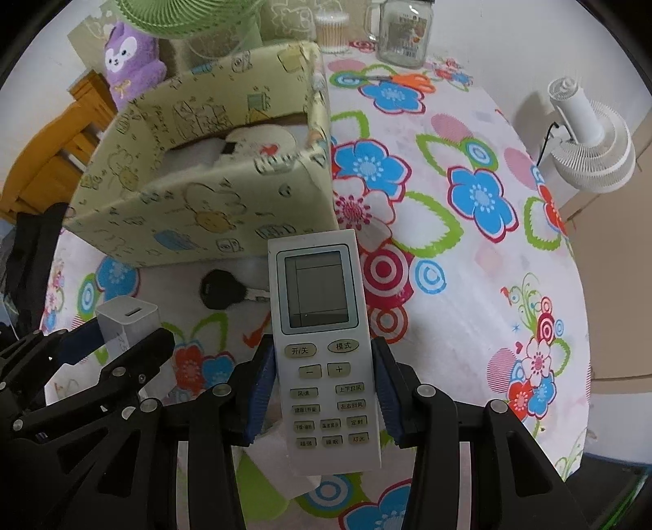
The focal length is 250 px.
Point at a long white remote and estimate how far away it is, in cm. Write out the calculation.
Position in the image: (322, 345)
Edge pixels: (276, 359), (370, 348)
Span in pixels = sqrt((370 - 276)^2 + (359 - 348)^2) = 95 px
Actual span: about 4.2 cm
Distance = focal length * actual span / span in pixels = 250 * 4.2 / 95 = 11.1 cm
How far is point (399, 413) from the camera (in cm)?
6.8
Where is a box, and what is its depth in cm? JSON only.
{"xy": [268, 186], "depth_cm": 10.3}
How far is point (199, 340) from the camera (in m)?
0.174
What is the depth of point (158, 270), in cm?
19.4
